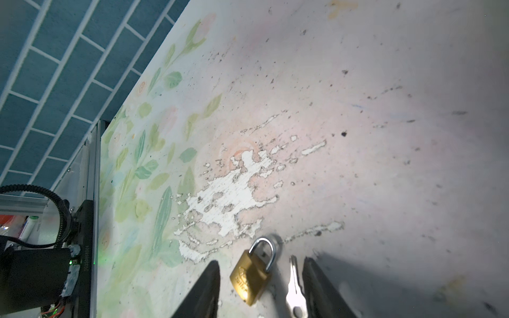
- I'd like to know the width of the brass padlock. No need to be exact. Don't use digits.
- two centimetres
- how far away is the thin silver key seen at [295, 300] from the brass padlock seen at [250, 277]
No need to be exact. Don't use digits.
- three centimetres
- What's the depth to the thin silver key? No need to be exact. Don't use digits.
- ten centimetres
